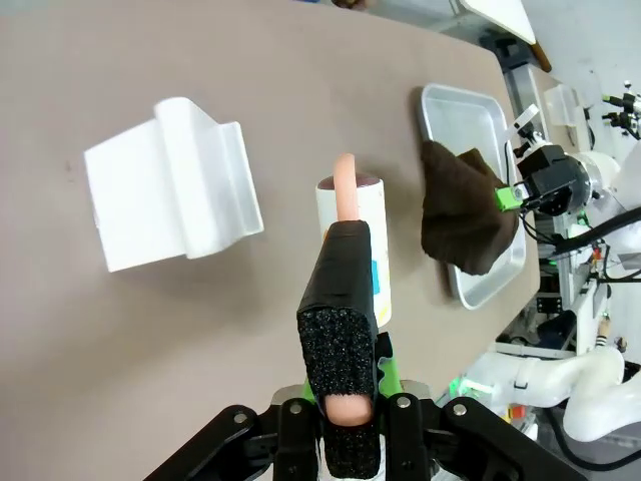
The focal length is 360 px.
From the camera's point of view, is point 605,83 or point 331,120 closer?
point 331,120

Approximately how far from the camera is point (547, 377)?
2.179 feet

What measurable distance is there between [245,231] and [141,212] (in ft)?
0.301

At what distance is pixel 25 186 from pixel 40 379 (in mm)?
156

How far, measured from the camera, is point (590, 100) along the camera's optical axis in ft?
8.876

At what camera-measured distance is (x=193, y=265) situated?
12.29 inches

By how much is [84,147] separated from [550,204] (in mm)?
514

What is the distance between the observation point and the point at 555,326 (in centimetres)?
214.2

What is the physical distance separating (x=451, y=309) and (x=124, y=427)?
486 millimetres

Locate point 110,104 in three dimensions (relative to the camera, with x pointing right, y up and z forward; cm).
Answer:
(-18.2, 12.3, 26.4)

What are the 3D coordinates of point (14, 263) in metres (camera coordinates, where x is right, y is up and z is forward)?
(-0.240, -0.013, 0.215)

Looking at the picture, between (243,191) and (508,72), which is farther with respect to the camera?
(508,72)

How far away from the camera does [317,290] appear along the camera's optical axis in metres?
0.101

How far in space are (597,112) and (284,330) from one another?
364.0cm

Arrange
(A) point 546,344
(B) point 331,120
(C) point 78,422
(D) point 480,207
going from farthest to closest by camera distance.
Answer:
(A) point 546,344, (B) point 331,120, (D) point 480,207, (C) point 78,422

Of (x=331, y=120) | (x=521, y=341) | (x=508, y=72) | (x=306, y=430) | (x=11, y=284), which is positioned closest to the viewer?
(x=306, y=430)

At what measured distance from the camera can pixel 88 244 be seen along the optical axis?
25.5 cm

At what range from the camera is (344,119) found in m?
0.427

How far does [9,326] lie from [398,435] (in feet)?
0.966

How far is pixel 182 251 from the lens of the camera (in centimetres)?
24.7

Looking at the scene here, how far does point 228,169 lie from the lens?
0.981 ft

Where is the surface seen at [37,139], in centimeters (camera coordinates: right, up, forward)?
(-23.1, 8.7, 22.5)

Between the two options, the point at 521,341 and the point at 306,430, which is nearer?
the point at 306,430
